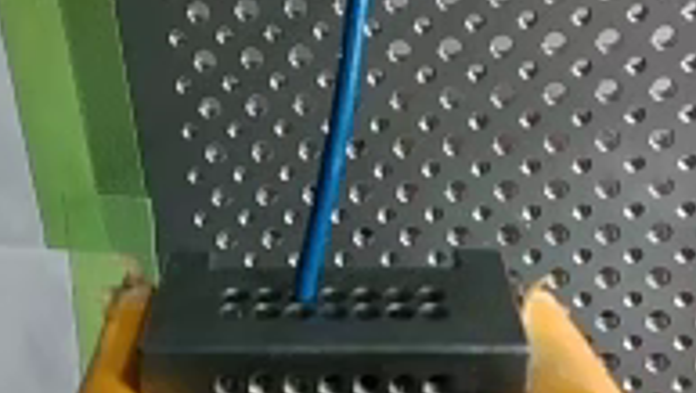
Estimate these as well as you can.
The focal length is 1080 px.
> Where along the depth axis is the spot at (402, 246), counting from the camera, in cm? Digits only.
46.1
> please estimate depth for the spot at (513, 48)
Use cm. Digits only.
42.3
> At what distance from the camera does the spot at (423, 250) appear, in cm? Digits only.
46.1
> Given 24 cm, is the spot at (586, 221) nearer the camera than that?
No.
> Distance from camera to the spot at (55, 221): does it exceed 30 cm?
Yes.
